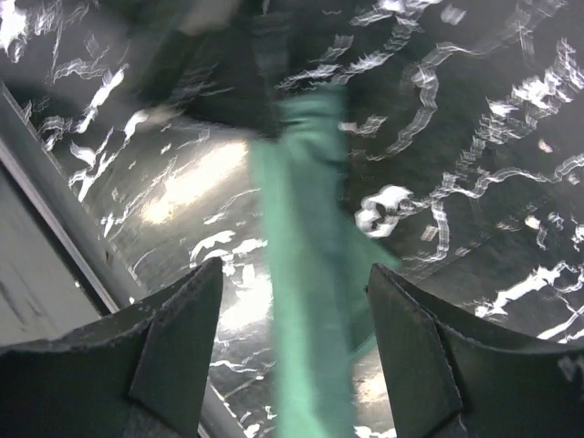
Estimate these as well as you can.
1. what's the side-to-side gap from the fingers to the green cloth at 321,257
1.8 cm to the right or so.
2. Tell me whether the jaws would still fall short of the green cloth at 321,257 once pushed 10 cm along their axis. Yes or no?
No.
